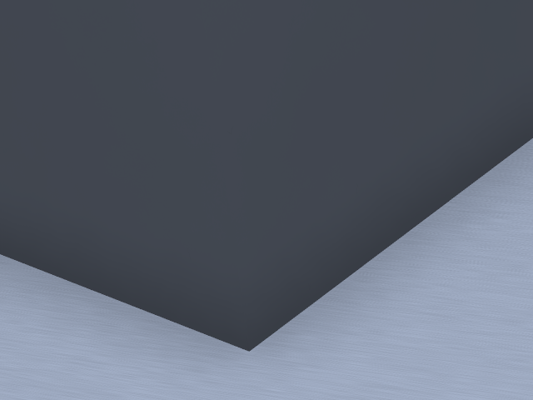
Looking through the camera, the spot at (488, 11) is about 61.8 cm away.
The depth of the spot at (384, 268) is 58.3 cm.
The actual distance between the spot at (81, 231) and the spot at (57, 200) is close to 1.7 cm.
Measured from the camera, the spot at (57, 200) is 58.2 cm away.
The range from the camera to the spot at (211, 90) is 48.7 cm.
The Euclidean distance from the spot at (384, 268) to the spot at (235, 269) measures 8.7 cm.
